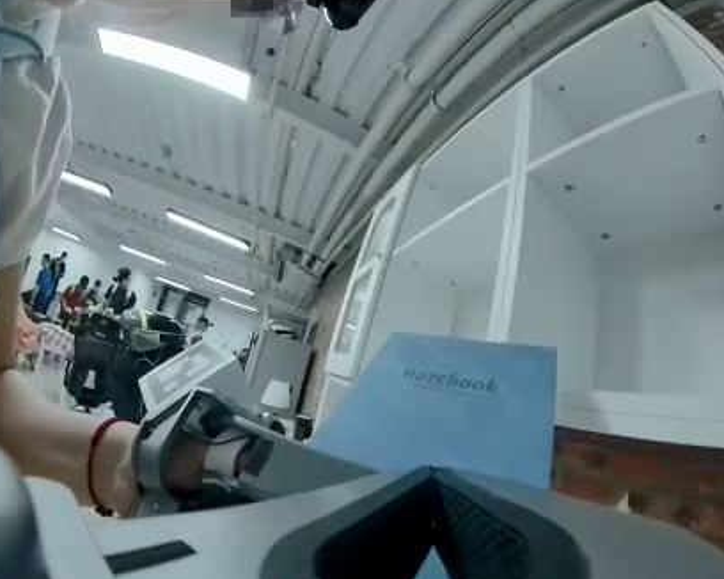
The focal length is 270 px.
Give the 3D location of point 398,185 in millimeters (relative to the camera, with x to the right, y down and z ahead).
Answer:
(109, -346, 886)

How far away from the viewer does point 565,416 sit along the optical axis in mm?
150

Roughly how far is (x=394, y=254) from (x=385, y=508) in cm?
64.5

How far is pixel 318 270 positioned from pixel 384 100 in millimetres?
2395

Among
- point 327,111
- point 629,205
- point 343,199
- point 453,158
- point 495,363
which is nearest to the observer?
point 495,363

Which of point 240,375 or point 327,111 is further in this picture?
point 327,111

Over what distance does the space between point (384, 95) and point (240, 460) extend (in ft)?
6.613

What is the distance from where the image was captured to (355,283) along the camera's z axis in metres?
0.886

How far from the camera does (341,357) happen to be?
720 millimetres

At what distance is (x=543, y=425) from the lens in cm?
11.3

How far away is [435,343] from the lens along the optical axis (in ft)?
0.696

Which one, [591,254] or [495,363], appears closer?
[495,363]

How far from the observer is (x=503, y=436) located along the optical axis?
0.385ft

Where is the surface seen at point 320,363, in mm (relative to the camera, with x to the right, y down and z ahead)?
(-418, 694, 2586)

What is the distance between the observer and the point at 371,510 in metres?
0.066

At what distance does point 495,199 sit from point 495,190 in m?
0.019

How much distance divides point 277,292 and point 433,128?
13.327 feet

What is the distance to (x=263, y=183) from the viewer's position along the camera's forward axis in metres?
2.966

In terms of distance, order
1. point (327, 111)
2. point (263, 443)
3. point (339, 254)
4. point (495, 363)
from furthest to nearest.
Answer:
point (339, 254), point (327, 111), point (495, 363), point (263, 443)

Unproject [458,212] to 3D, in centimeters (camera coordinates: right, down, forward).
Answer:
(16.5, -14.2, 45.7)

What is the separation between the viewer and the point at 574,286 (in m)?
0.313

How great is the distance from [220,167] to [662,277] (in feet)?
11.641

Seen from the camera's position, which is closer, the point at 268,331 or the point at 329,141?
the point at 329,141
